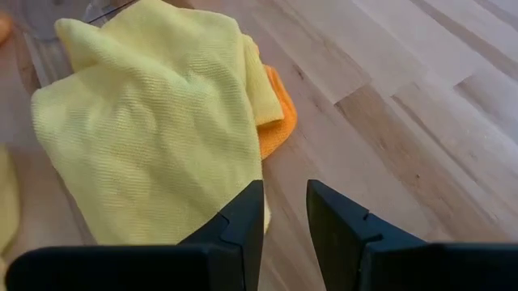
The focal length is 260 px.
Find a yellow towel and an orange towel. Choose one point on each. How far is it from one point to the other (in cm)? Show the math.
Yellow towel: at (146, 121), depth ≈ 17.2 cm
Orange towel: at (273, 132), depth ≈ 20.0 cm
Gap in the image plane ≈ 8.5 cm
Depth gap = 20.0 − 17.2 = 2.8 cm
Total distance = √(gap in the image plane² + depth gap²) = √(8.5² + 2.8²) = 8.9 cm
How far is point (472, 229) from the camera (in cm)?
18.1
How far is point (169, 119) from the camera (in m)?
0.171
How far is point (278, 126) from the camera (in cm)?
20.0
